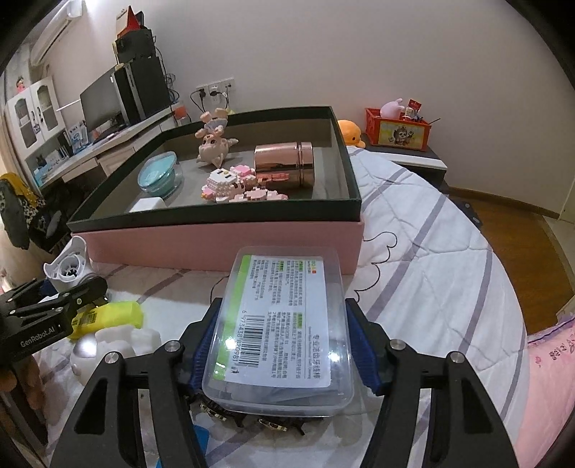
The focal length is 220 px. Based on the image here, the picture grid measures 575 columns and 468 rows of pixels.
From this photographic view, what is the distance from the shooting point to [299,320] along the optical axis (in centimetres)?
9.0

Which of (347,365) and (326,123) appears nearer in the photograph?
(347,365)

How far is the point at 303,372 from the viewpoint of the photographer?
73 mm

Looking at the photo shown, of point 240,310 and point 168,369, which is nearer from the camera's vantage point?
point 168,369

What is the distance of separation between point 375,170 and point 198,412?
271 millimetres

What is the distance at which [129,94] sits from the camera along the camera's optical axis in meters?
0.73

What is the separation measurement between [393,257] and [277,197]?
0.320 feet

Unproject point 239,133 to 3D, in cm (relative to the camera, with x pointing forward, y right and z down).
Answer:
(29.3, -6.4, -16.7)

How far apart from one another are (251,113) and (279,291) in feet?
0.91

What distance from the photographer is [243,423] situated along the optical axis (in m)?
0.09

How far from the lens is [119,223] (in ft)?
0.45

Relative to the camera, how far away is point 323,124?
26.9cm

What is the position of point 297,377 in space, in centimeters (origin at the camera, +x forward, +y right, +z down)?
(7.2, 0.5, 4.8)

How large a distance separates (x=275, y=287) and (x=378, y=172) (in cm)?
19.3

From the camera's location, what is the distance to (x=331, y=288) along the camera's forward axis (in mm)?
103

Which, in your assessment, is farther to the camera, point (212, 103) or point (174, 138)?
point (212, 103)

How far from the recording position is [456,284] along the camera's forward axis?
0.393 feet

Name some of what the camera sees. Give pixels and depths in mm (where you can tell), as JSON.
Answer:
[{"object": "clear lidded plastic box", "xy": [284, 324]}, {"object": "copper tin", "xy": [284, 166], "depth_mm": 183}, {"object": "monitor", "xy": [101, 104]}, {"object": "red crate", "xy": [395, 130], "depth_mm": 886}, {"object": "white housing", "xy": [68, 266]}, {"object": "pink brick-built cat", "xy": [230, 185], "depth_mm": 187}]
